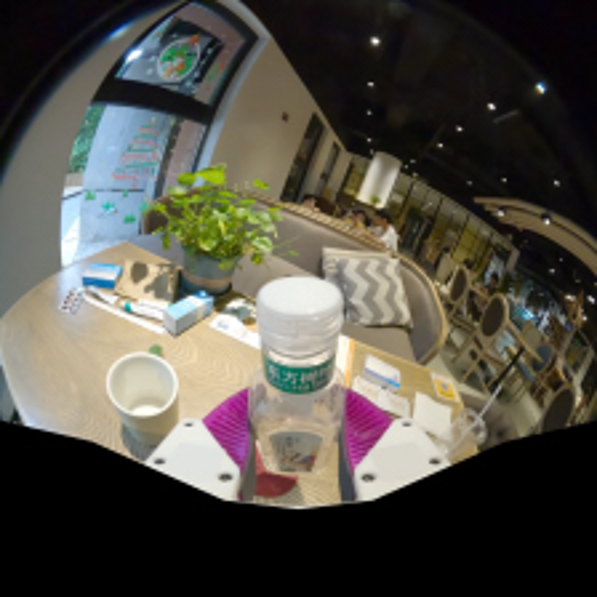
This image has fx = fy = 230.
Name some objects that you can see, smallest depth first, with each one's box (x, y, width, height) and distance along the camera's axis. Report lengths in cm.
white cup: [107, 352, 72, 93]; 22.9 cm
clear plastic cup: [437, 408, 51, 53]; 26.8 cm
blue and white box: [163, 291, 50, 45]; 39.2 cm
green potted plant: [149, 165, 134, 131]; 41.5 cm
blue and white box: [362, 354, 38, 38]; 46.7 cm
gray chevron pillow: [338, 259, 75, 69]; 116.2 cm
gray sofa: [141, 197, 307, 165]; 140.9 cm
wooden chair: [453, 293, 56, 88]; 168.2 cm
wooden chair: [442, 267, 30, 53]; 236.3 cm
wooden chair: [434, 253, 22, 32]; 320.8 cm

